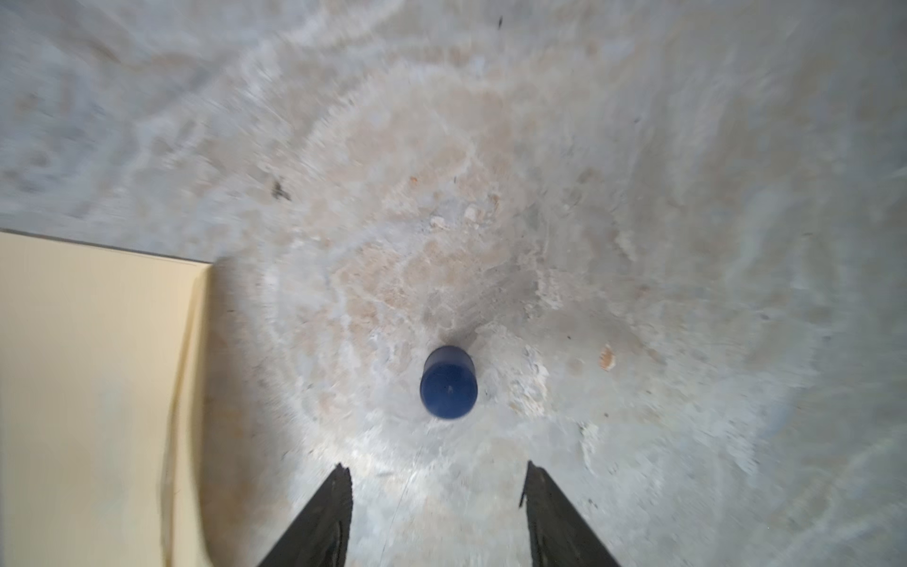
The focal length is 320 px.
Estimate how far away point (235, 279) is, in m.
0.158
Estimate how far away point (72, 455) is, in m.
0.171
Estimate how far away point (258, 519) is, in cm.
17.2
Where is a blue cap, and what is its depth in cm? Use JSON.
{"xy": [448, 383], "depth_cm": 13.4}
